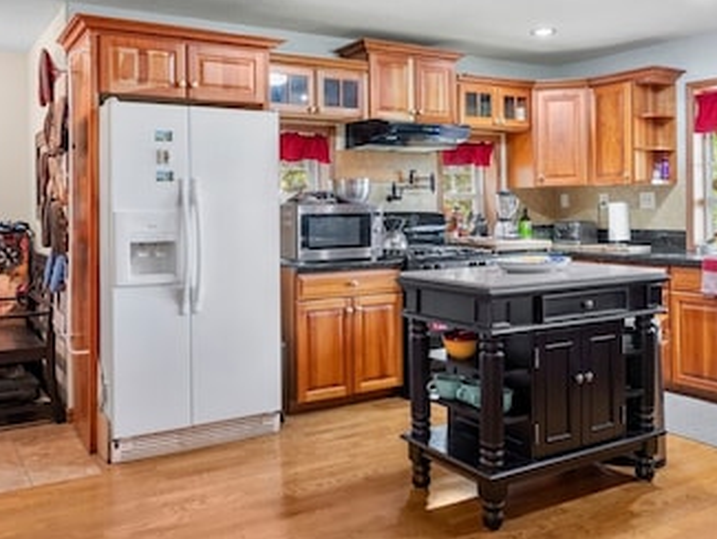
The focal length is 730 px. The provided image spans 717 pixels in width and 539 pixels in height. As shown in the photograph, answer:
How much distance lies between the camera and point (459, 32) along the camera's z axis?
5.09m

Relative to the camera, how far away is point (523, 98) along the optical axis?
233 inches

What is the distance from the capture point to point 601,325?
127 inches

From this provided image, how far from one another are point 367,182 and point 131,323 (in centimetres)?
200

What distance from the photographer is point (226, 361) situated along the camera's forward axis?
3937mm

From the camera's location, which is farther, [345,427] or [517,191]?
[517,191]

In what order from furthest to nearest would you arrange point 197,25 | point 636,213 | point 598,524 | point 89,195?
point 636,213
point 197,25
point 89,195
point 598,524

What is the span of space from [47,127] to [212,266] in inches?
65.0

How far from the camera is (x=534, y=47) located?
569 cm

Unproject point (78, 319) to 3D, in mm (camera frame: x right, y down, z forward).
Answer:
(-1527, 263, 3956)

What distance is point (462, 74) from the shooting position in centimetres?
573

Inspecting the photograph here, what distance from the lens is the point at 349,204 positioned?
15.2 feet

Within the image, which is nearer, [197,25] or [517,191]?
[197,25]

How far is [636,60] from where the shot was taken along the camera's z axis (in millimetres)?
5786

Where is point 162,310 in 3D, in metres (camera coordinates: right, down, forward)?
(-1.01, 0.20, 3.74)

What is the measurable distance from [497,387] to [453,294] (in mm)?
410

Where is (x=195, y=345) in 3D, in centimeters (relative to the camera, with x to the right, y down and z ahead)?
(-86, 39, 384)

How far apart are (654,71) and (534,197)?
1.51m

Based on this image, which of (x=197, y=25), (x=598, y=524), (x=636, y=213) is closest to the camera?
(x=598, y=524)

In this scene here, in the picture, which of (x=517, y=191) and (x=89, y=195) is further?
(x=517, y=191)

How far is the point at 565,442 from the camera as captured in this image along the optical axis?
317 centimetres

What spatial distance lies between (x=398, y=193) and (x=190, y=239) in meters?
2.34

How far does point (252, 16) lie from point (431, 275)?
2.33 metres
